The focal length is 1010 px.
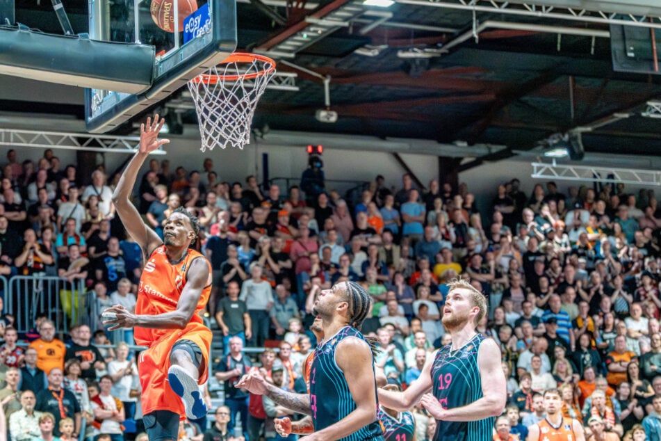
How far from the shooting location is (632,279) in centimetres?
2073

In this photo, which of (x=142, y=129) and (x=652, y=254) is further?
(x=652, y=254)

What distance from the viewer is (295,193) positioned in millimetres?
19031

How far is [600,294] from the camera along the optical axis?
1962 cm

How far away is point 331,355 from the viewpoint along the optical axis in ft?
18.7

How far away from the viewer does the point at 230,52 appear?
21.6ft

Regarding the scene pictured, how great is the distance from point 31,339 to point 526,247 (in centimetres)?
1005

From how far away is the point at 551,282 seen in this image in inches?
773

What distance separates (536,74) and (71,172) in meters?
9.09

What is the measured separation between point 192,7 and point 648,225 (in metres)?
17.2

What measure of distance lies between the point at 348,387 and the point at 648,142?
68.6 ft

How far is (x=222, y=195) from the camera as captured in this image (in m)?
17.9

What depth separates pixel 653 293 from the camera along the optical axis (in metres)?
20.1

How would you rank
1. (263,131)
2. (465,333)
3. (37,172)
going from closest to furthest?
(465,333), (37,172), (263,131)

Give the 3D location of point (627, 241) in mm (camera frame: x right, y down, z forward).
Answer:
(6429, 458, 21797)

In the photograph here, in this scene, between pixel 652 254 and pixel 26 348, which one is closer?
pixel 26 348

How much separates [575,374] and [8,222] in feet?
32.2

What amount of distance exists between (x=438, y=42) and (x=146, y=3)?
35.0 ft

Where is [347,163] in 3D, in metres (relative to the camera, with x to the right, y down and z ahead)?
(0.39, -1.27, 22.69)

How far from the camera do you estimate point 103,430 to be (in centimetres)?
1342

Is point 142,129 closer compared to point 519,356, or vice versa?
point 142,129

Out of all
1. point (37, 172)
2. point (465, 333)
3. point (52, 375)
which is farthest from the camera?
point (37, 172)

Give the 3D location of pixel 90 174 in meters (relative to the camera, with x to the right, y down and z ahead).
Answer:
(-4.60, -0.88, 19.28)
